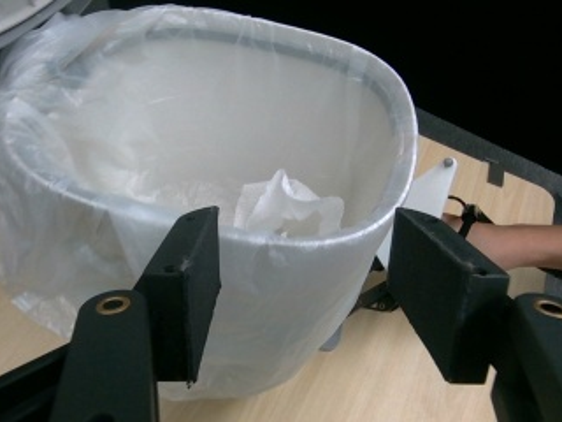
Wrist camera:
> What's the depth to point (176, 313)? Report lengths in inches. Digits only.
2.8
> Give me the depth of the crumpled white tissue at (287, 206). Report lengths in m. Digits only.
0.215
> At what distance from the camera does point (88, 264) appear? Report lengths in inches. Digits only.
7.5
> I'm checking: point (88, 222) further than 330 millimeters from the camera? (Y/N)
N
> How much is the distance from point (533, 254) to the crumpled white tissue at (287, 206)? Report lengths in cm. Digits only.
26.4
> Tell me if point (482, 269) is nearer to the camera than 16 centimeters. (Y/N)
Y
